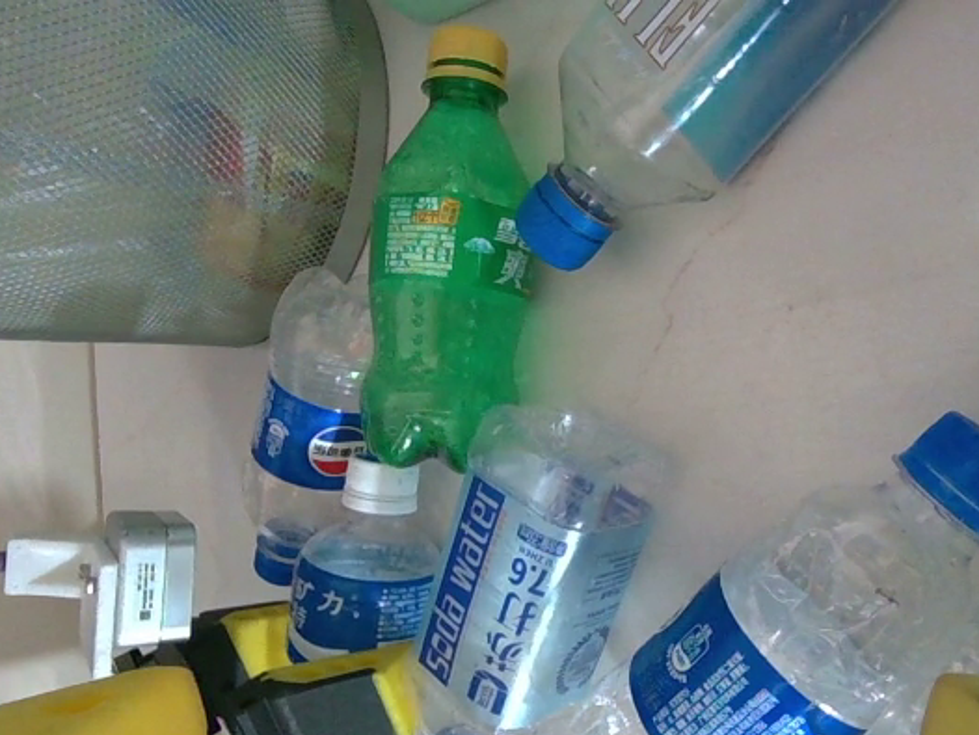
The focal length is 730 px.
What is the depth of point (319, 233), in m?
0.348
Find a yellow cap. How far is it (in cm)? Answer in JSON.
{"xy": [464, 51], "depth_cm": 26.0}
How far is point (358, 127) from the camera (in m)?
0.339
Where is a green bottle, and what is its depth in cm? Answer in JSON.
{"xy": [451, 261], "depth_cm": 25.3}
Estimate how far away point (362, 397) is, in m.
0.279
